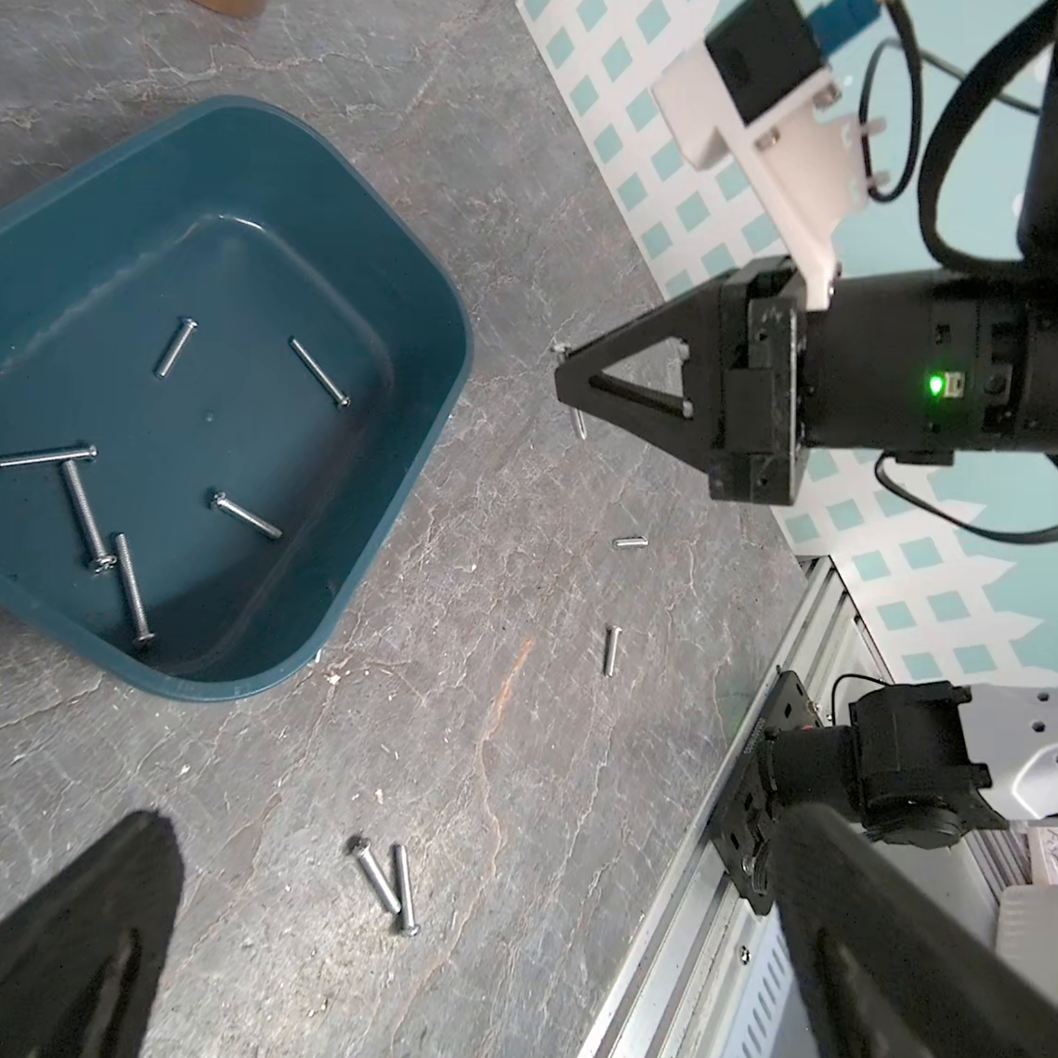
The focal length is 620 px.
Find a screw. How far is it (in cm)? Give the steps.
Pixel: (102, 562)
Edges: (60, 461), (105, 570)
Size in the image = √((105 - 60)² + (570 - 461)²) = 118 px
Real size ≈ 4.5 cm
Distance = focal length × real size / size in the image = 620 × 4.5 / 118 = 23.6 cm
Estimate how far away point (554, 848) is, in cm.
34.3
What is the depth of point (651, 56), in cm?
67.0
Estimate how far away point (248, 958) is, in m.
0.235
